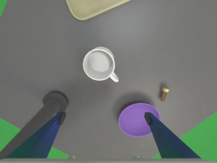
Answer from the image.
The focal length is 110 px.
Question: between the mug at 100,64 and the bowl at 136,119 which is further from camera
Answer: bowl

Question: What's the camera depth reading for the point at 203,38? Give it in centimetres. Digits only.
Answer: 35.3

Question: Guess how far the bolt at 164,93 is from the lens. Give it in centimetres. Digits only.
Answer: 40.1

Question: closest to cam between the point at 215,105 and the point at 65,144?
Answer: point at 215,105

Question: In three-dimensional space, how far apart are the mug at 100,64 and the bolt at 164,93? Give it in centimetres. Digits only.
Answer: 24.4

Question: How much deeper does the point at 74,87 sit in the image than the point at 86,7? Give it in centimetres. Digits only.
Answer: 9.2

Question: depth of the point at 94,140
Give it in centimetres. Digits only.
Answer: 50.8

